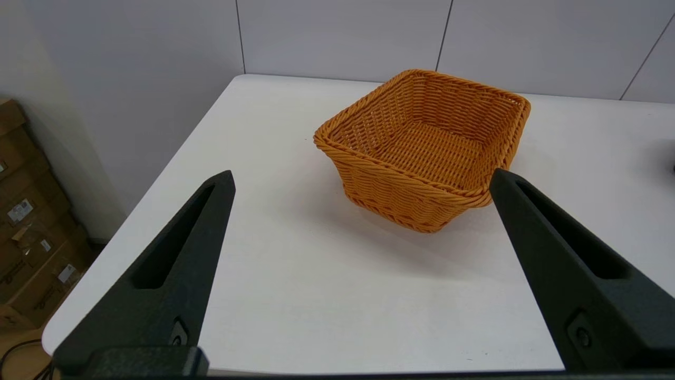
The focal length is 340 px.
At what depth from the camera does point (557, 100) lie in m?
0.716

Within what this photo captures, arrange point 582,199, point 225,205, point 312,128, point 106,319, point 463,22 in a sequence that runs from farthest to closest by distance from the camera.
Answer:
point 463,22, point 312,128, point 582,199, point 225,205, point 106,319

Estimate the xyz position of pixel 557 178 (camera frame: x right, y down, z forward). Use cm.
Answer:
(31.2, -2.4, 49.1)

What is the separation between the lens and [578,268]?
7.7 centimetres

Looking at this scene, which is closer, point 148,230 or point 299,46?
point 148,230

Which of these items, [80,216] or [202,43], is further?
[80,216]

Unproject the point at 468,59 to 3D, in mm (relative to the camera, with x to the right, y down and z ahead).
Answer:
(256, -274, 688)

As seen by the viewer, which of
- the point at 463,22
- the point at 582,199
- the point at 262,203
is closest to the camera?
the point at 262,203

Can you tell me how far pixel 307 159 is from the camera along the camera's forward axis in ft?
1.587

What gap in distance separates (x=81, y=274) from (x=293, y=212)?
112.6cm

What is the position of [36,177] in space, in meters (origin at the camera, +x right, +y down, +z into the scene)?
(-0.839, -0.047, 0.921)

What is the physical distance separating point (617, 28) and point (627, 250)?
1.639 ft

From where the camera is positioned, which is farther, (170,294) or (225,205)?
(225,205)

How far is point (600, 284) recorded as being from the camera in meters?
0.072

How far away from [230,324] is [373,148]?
294 millimetres

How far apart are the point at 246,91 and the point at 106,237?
84.0cm

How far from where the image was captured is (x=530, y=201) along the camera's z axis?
10.0 cm

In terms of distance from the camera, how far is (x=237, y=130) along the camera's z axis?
20.84 inches

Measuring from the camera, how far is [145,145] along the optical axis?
85.2cm

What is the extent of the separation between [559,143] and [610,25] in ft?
0.933

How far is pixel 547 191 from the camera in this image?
1.525ft

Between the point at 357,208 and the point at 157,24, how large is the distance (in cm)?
56.5

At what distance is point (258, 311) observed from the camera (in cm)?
30.1
